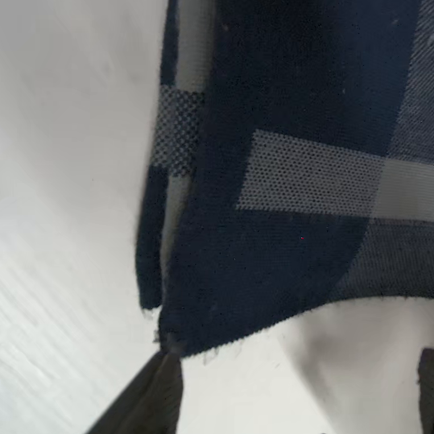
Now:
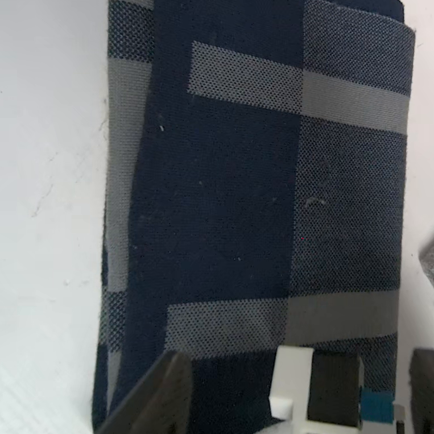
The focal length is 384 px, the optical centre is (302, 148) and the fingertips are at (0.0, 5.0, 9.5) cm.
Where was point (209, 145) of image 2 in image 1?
out of view
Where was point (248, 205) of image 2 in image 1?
[369, 14]
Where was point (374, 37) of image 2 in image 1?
out of view
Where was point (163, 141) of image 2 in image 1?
out of view
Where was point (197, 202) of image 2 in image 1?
out of view
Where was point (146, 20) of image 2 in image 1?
out of view
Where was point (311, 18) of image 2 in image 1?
out of view
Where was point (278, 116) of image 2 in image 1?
out of view
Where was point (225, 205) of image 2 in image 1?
[343, 4]
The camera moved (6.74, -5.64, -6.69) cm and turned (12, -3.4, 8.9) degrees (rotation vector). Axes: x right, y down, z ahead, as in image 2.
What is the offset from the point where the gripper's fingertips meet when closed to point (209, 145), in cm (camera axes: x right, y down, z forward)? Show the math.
Match in image 1: out of view, so can't triangulate
Depth ≈ 23.5 cm
Right of the camera = (x − centre x) × depth ÷ focal length = (209 − 302) × 23.5 ÷ 384 = -5.7 cm
Down from the camera = (y − centre y) × depth ÷ focal length = (145 − 148) × 23.5 ÷ 384 = -0.2 cm
From the fingertips = (right, down, depth) − fingertips = (-5.7, -0.2, 23.5) − (0.0, 5.0, 9.5) = (-5.7, -5.2, 14.0) cm
Between the fingers? no
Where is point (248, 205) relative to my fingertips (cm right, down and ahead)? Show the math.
Match in image 1: (369, 14)
Lens distortion: small
Without the rotation = (369, 14) rotated by (-12, 3.4, -8.9) degrees = (374, 88)
Disparity in x = 374 − 248 = 126 px
Pixels from centre = 374 − 302 = 72 px
Depth = (focal length × move right − pixels from centre × move ahead) ÷ disparity = (384 × 6.74 − 72 × (-6.69)) ÷ 126 = (2588.16 − (-481.68)) ÷ 126 = 3069.84 ÷ 126 = 24.4 cm
Right of the camera ≈ -3.4 cm
Down from the camera ≈ 3.4 cm
From the fingertips = (right, down, depth) − fingertips = (-3.4, 3.4, 24.4) − (0.0, 5.0, 9.5) = (-3.4, -1.6, 14.9) cm
Between the fingers? no
